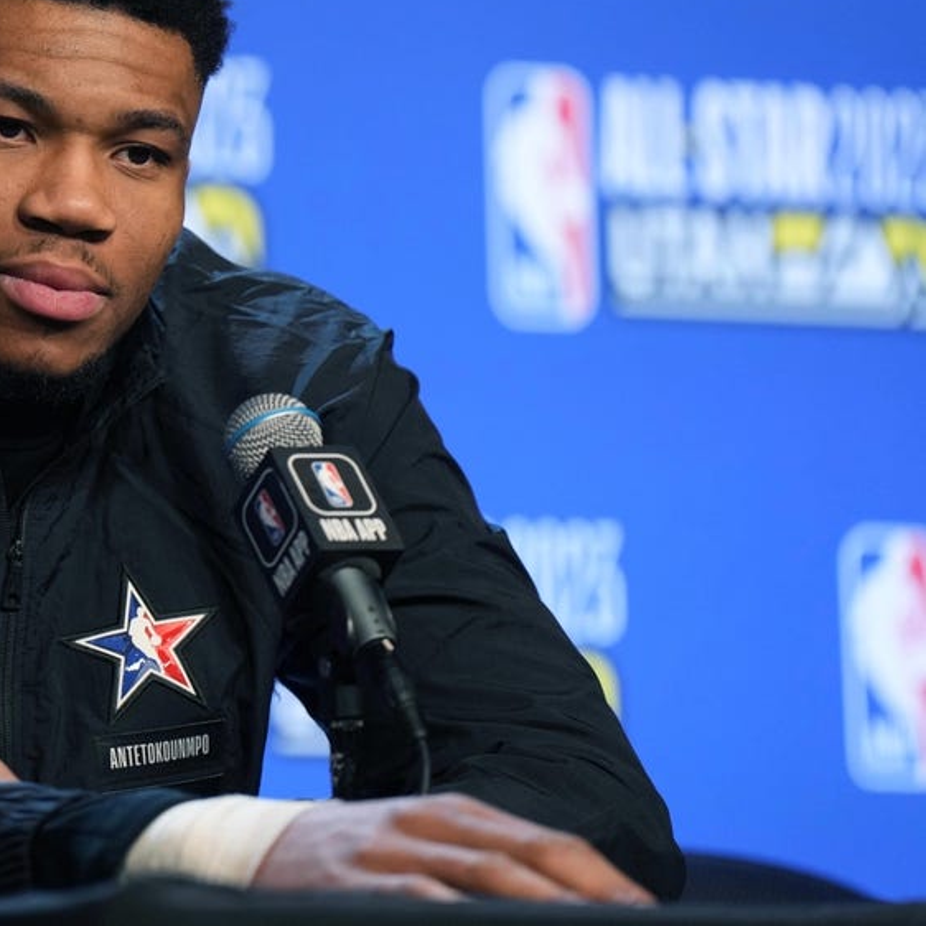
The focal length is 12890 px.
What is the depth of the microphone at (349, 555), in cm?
687.6
